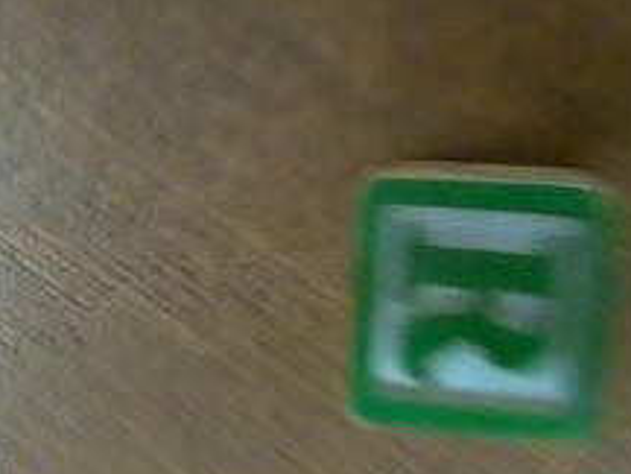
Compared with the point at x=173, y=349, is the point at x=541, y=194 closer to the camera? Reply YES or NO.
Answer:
YES
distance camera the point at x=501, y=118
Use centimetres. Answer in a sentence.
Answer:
The point at x=501, y=118 sits about 13.8cm away.
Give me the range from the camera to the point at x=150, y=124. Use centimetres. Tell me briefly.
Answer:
About 14.9cm from the camera.
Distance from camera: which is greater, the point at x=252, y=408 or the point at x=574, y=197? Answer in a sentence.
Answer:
The point at x=252, y=408 is more distant.
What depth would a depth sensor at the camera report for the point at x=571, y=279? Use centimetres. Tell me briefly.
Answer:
10.9cm, roughly.
